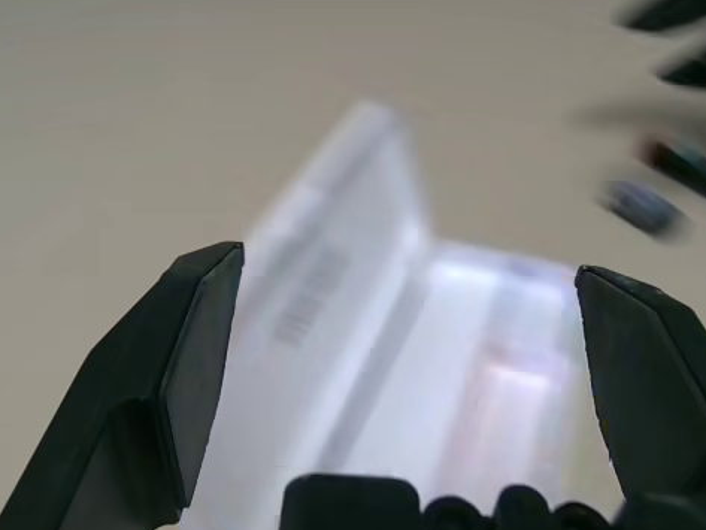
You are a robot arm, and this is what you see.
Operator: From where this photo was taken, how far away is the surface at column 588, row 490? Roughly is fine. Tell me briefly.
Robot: The camera is 22 cm from the surface at column 588, row 490.
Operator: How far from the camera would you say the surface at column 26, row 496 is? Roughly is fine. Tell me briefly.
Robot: Approximately 7 cm.
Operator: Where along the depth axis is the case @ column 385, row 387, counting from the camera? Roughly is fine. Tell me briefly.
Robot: Close to 26 cm.
